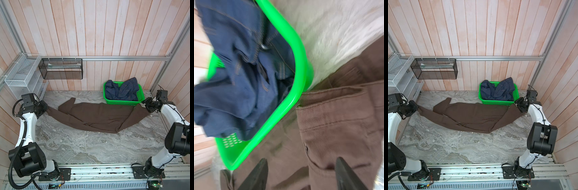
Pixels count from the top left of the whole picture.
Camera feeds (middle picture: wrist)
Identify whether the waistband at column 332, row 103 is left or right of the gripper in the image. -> right
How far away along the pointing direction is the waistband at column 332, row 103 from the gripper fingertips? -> around 2.9 inches
